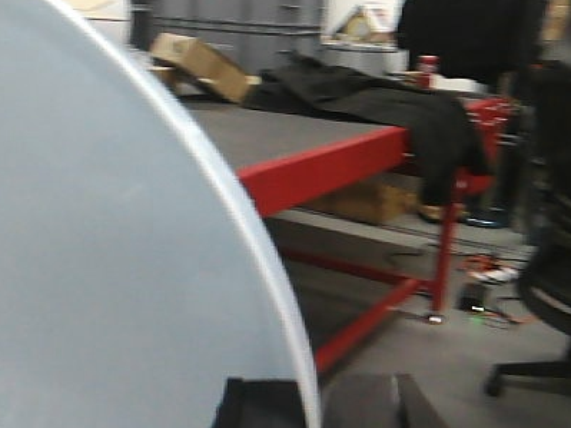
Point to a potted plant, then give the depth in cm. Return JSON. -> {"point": null, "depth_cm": null}
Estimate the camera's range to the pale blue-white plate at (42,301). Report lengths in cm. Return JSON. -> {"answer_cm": 15.0}
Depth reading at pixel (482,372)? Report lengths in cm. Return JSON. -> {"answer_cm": 220.4}
